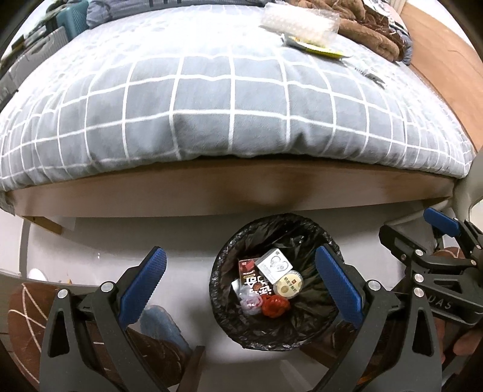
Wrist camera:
Q1. The white box at (272, 264): how wide?
A1. 7.2 cm

Q2. I want to know how far the white box at (272, 264) is from the camera.
A2. 45.0 cm

